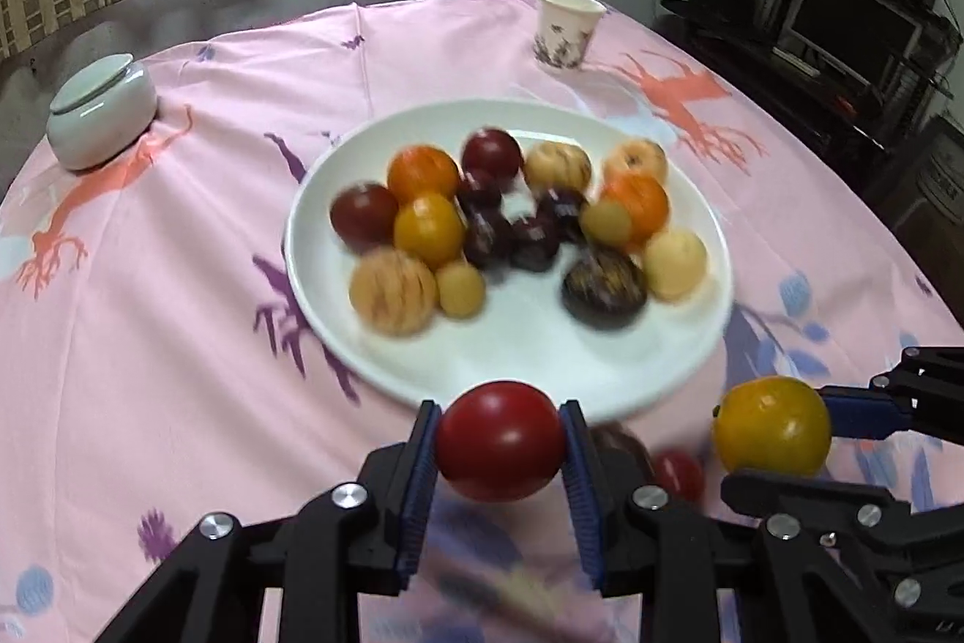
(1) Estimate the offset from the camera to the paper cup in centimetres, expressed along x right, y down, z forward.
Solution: [7.0, -27.3, 37.8]
